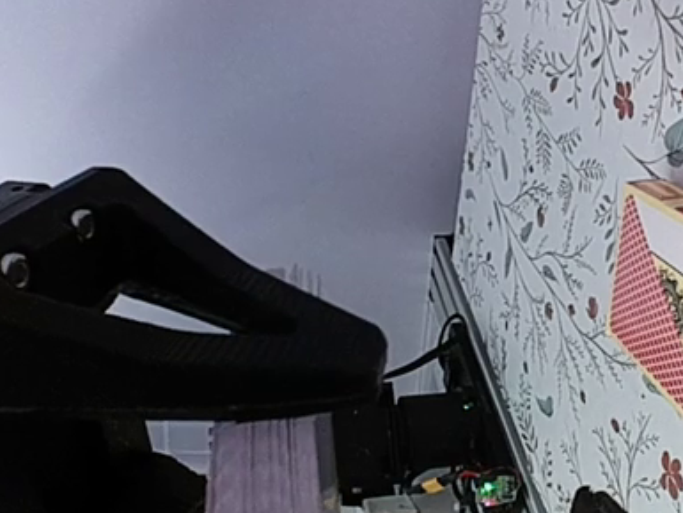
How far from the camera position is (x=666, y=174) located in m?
0.21

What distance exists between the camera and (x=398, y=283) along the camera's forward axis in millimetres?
669

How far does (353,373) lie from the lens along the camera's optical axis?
0.09 m

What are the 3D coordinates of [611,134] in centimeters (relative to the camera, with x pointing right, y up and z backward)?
(12.4, 5.6, -25.6)

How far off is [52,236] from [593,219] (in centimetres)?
25.0

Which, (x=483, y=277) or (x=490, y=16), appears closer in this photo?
(x=490, y=16)

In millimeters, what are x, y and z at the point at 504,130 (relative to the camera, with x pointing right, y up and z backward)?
(112, 87, -401)

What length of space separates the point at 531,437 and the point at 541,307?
89 millimetres

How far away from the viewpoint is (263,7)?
488 mm

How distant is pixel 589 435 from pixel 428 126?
0.35 meters

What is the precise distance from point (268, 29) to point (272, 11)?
0.054ft

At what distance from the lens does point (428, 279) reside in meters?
0.67

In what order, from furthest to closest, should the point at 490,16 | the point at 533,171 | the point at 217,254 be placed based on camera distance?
the point at 490,16, the point at 533,171, the point at 217,254

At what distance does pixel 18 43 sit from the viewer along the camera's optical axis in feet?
1.59

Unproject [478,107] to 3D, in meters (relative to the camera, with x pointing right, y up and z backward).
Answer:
(0.108, 0.118, -0.461)

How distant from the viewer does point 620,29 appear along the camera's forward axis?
0.24m

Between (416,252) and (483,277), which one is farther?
(416,252)

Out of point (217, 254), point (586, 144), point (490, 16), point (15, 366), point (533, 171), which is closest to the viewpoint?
point (15, 366)

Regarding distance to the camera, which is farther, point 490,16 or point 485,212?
point 485,212

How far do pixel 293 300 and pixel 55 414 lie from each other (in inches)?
1.77

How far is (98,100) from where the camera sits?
52.5cm

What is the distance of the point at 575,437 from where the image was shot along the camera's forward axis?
303 mm

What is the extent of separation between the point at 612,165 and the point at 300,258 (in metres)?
0.42
